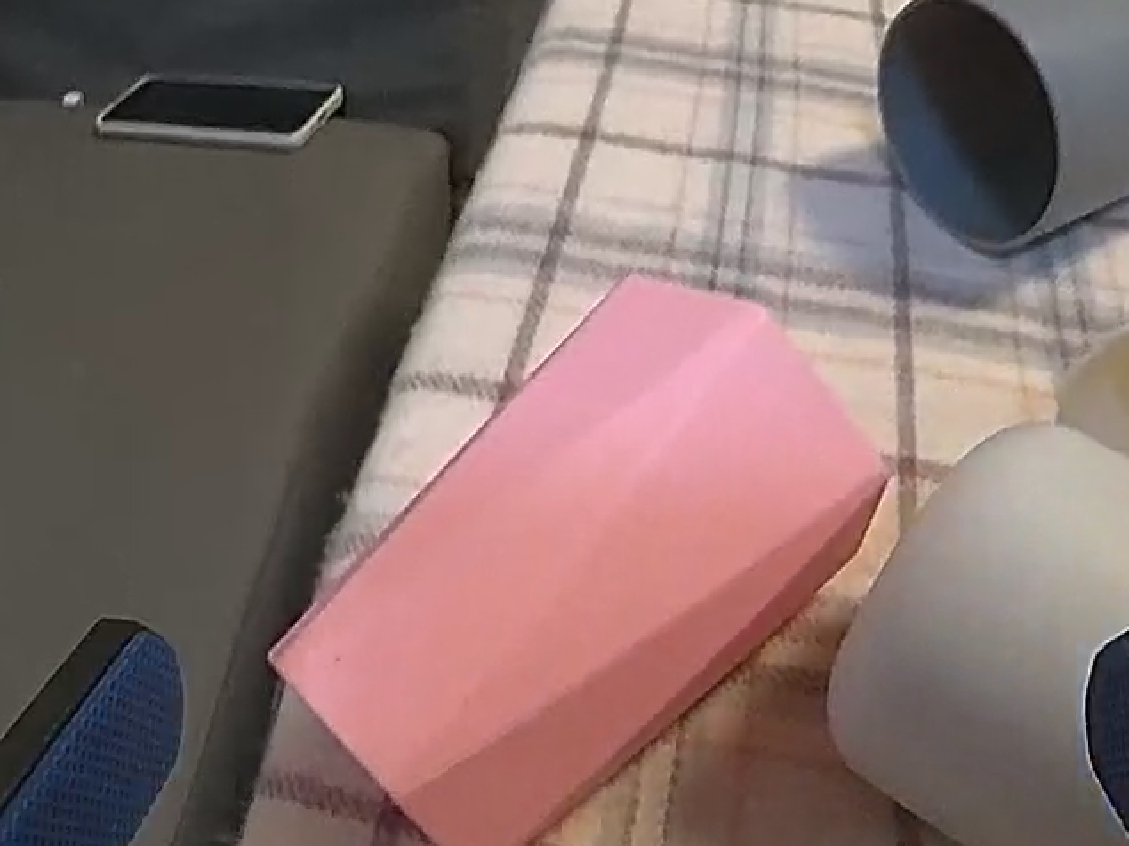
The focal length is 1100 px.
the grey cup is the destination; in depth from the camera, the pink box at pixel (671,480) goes farther
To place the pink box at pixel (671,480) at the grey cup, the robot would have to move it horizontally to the right in the image.
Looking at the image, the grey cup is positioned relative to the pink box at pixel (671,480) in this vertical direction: up.
